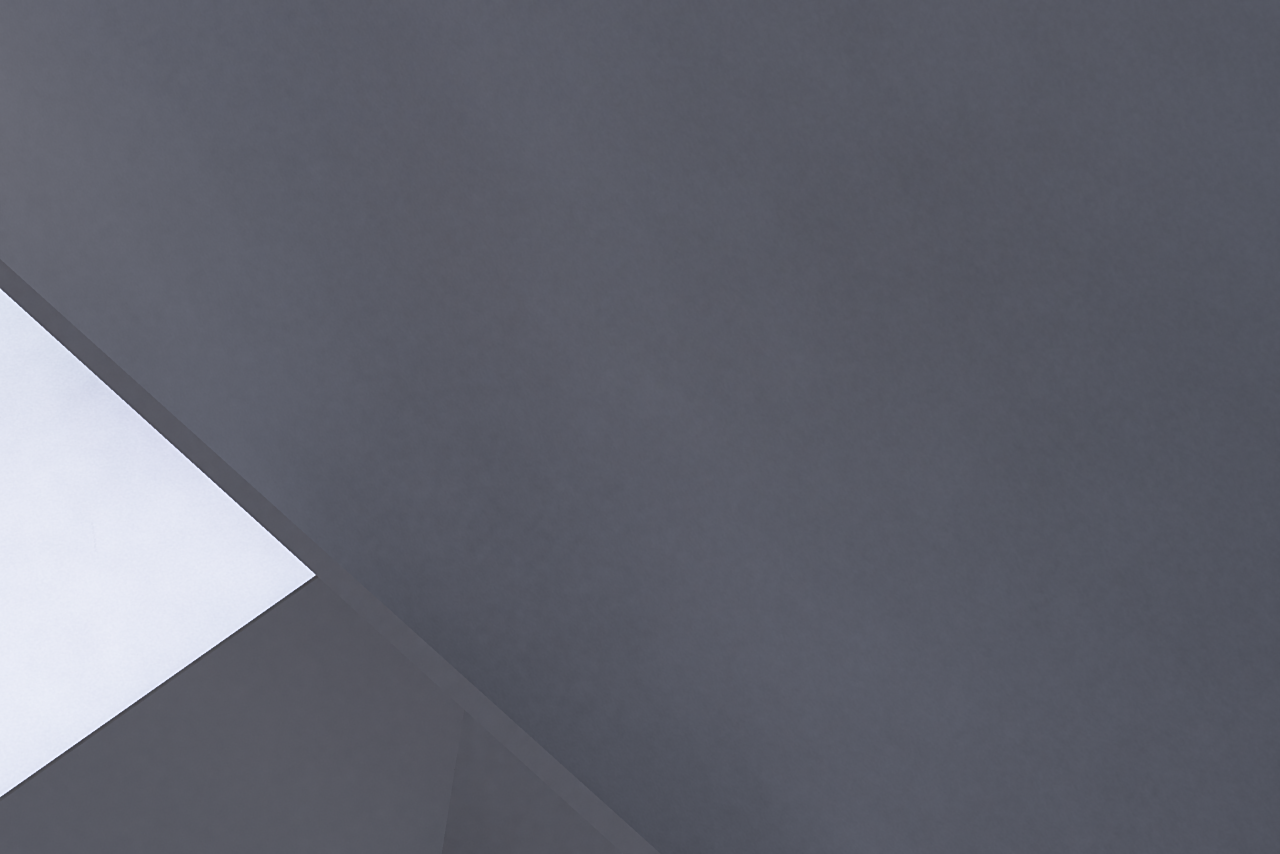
Euclidean point (x=73, y=286)–point (x=880, y=580) (cm)	22
camera range to point (x=347, y=763) (cm)	60
camera range to point (x=1262, y=401) (cm)	31
depth of point (x=880, y=580) (cm)	39
camera range to point (x=162, y=403) (cm)	53
